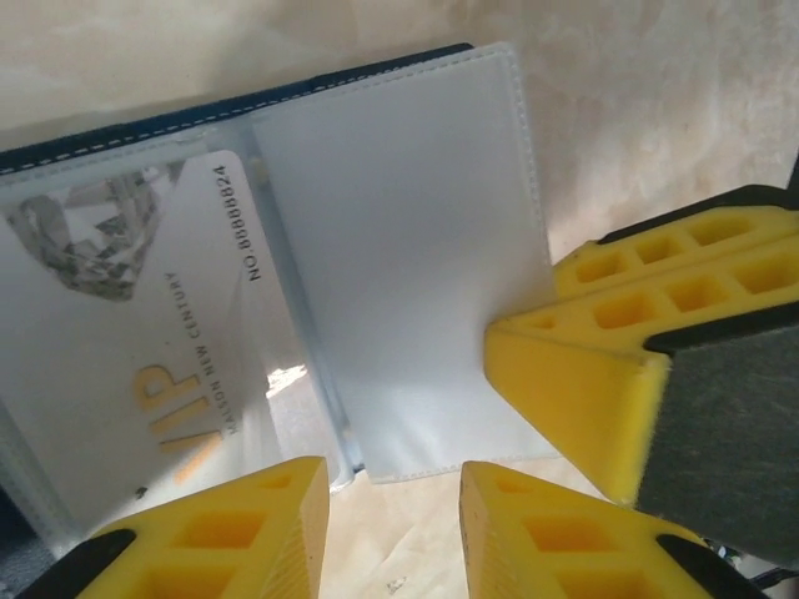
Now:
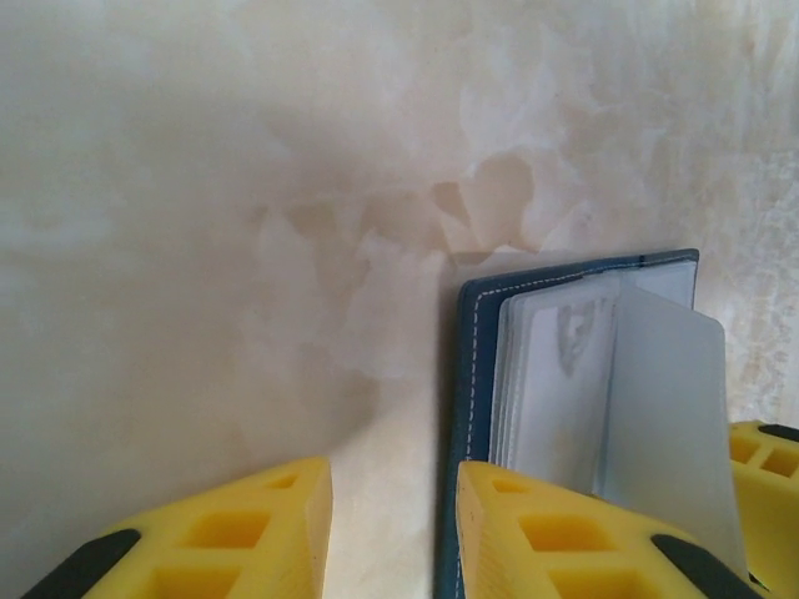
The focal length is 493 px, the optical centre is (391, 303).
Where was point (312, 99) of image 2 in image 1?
out of view
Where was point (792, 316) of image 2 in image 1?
[763, 105]
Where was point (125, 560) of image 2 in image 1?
on the gripper
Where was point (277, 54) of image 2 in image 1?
out of view
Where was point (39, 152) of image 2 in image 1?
out of view
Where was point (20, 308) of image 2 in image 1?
out of view
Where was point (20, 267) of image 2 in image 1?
out of view
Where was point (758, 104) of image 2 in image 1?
out of view
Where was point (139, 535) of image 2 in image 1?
on the gripper
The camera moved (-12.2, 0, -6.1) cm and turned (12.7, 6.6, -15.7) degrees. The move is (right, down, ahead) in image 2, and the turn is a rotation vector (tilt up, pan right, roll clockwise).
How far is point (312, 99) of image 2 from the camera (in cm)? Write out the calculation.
In image 1: out of view, so can't triangulate
Depth ≈ 8.7 cm
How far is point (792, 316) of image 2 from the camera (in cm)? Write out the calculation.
In image 1: (763, 105)
Lens distortion: small
Without the rotation = (763, 105) rotated by (-12.7, -6.6, 15.7) degrees = (690, 319)
Shift in x = 690 - 792 = -102 px
Pixels from centre = 690 - 391 = 299 px
Depth = (focal length × move right - pixels from centre × move ahead) / shift = (493 × (-12.2) - 299 × (-6.1)) / (-102) = (-6014.6 - (-1823.9)) / (-102) = -4190.7 / (-102) = 41.1 cm
